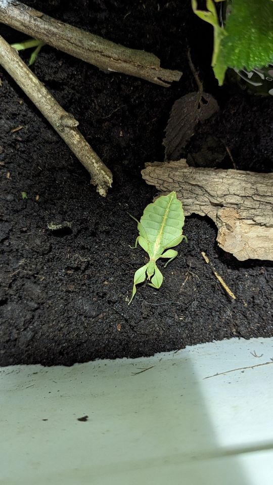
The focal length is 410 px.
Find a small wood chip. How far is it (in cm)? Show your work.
Position in the image: (219, 277)
Edge pixels: (201, 251), (234, 299)
Apparent size = √((234 - 201)² + (299 - 251)²) = 58 px
Physical size ≈ 3.1 cm
Distance = focal length × physical size / apparent size = 410 × 3.1 / 58 = 21.9 cm
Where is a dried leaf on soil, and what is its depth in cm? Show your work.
Position in the image: (186, 120)
Edge pixels: (165, 154), (206, 92)
Apparent size = √((206 - 165)² + (154 - 92)²) = 74 px
Physical size ≈ 4.0 cm
Distance = focal length × physical size / apparent size = 410 × 4.0 / 74 = 22.2 cm
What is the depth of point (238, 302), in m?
0.222
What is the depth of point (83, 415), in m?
0.165
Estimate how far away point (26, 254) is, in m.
0.212
